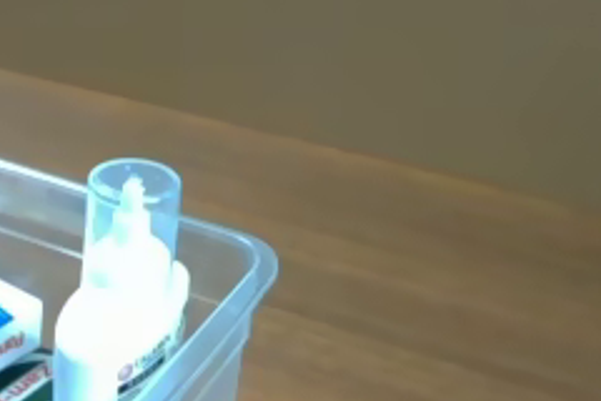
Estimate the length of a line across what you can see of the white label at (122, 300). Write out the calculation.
Physical size ≈ 3.7 cm
Edge pixels: (79, 290), (184, 315)
Size in the image = √((184 - 79)² + (315 - 290)²) = 108 px
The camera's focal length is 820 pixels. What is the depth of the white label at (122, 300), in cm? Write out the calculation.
Depth = focal length × physical size / size in the image = 820 × 3.7 / 108 = 28.1 cm
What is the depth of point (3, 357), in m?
0.323
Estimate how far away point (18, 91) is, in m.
0.690
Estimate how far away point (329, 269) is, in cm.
49.5
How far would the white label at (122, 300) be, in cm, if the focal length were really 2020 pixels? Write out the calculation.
Depth = focal length × physical size / size in the image = 2020 × 3.7 / 108 = 69.2 cm
